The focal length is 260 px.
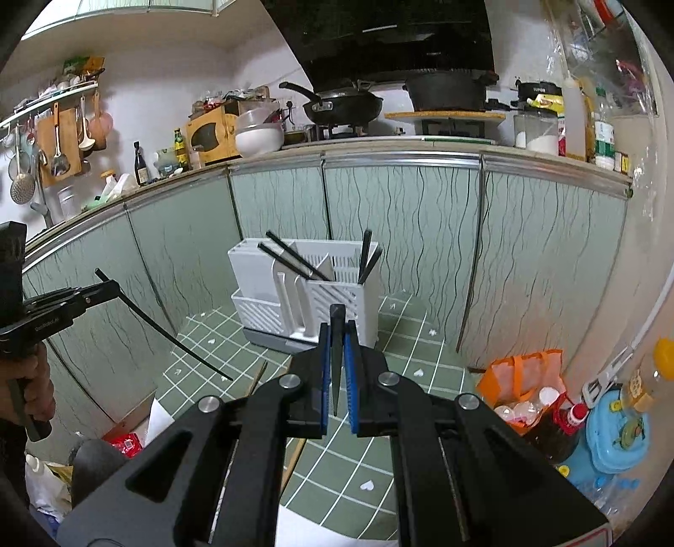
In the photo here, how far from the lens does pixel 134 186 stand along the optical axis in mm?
644

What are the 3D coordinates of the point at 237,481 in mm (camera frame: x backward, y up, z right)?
(-40, -47, -21)

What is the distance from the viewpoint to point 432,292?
2.383 ft

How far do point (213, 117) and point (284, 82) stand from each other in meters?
0.667

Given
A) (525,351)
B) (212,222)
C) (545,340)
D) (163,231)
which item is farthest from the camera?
(212,222)

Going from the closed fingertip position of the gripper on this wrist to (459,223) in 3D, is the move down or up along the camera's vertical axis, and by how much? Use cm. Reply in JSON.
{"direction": "up", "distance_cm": 15.2}

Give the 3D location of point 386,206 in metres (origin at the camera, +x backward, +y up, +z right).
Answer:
(-0.685, 0.169, 0.143)

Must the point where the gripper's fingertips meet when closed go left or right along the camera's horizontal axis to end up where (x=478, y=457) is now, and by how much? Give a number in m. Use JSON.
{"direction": "right", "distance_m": 0.035}

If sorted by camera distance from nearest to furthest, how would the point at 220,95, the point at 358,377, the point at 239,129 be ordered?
1. the point at 358,377
2. the point at 239,129
3. the point at 220,95

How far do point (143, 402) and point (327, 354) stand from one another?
105.4 cm

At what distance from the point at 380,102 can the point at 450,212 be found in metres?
0.569

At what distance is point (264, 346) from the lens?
1.480ft

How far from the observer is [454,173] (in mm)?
548

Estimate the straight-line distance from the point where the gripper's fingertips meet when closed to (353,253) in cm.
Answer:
27.2

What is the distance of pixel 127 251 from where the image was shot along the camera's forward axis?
2.074 feet

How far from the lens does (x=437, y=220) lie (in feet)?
2.059

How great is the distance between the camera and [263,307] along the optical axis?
41.1 centimetres

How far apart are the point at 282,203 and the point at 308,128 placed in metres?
0.485

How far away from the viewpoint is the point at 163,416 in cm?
31.1

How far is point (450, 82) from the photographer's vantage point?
0.592 m

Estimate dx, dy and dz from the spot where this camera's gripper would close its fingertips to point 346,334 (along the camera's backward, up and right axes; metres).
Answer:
(0.017, 0.007, 0.004)

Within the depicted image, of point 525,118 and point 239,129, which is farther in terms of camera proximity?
point 239,129

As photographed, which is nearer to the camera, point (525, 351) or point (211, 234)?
point (525, 351)

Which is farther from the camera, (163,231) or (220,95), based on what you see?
(220,95)

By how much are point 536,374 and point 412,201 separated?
0.594m

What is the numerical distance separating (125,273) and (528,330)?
1.257m

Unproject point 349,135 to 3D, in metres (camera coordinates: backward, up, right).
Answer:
(-0.946, 0.536, 0.059)
